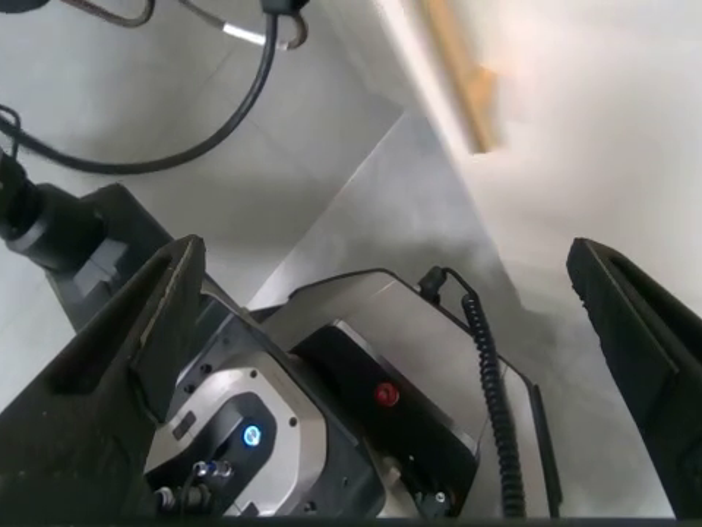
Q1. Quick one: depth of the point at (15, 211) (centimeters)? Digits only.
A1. 52.0

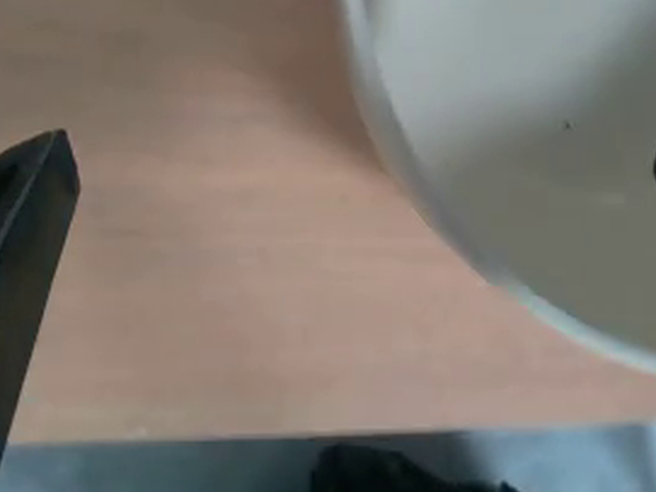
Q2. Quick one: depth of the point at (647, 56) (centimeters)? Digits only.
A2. 20.9

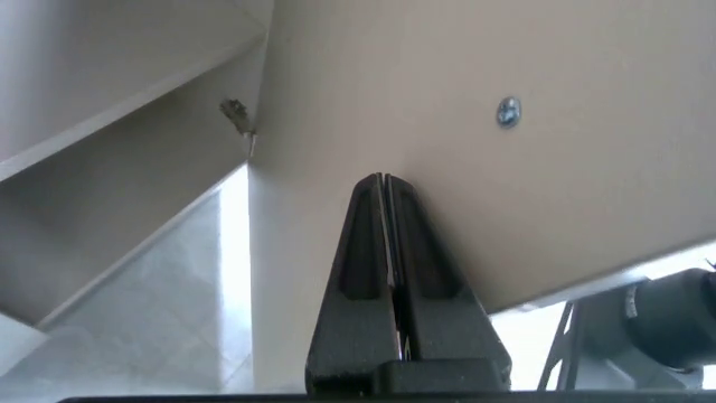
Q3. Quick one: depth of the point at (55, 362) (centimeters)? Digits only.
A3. 52.7

